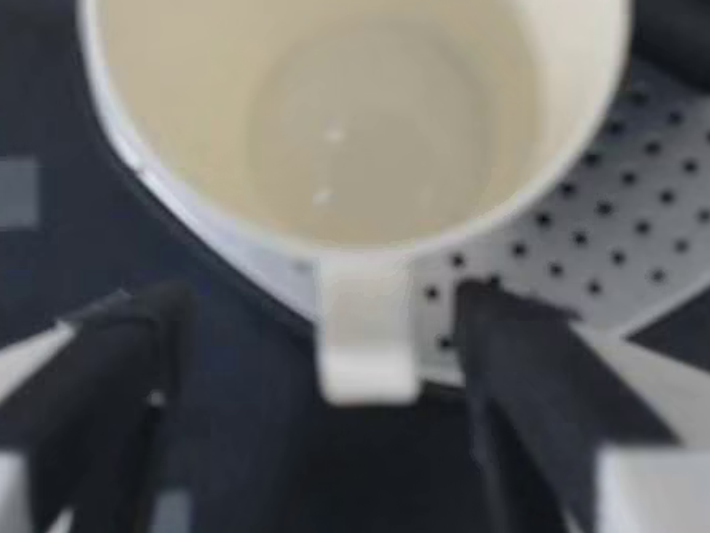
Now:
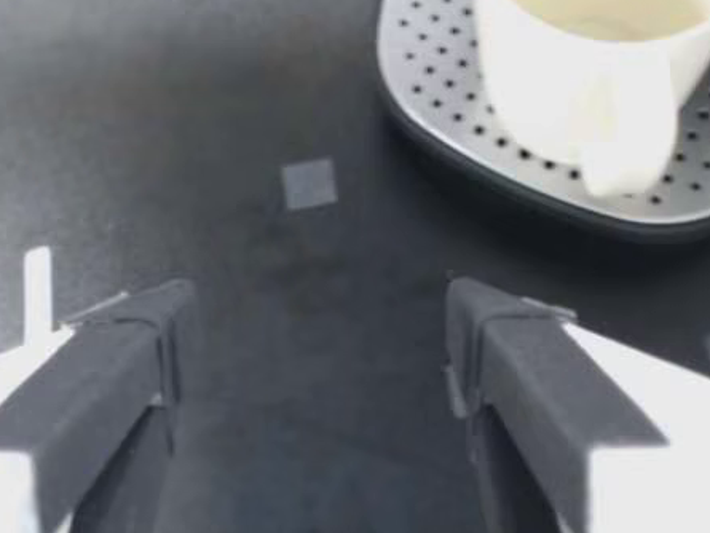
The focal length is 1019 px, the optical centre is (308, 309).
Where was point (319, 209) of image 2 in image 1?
[11, 233]
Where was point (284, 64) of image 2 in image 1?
out of view
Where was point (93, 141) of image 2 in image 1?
out of view
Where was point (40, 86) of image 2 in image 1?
out of view
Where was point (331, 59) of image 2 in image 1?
out of view
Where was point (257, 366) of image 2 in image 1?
out of view
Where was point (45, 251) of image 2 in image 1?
out of view
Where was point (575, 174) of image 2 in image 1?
hidden
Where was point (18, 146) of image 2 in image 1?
out of view
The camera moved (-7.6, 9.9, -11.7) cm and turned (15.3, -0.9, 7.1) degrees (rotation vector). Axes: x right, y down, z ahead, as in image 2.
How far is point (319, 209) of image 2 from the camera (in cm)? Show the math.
Match in image 1: (11, 233)
Lens distortion: small
Corrected for the turn = (11, 233) rotated by (-15.3, 0.9, -7.1) degrees = (32, 544)
Parallax in y = 544 - 209 = 335 px
Pixels from centre = 544 - 309 = 235 px
Depth = (focal length * move down - pixels from centre * move ahead) / parallax = (1019 * 9.9 - 235 * (-11.7)) / 335 = (10088.1 - (-2749.5)) / 335 = 12837.6 / 335 = 38.3 cm
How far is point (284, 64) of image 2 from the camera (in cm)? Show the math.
Match in image 1: out of view, so can't triangulate
Depth ≈ 40.7 cm
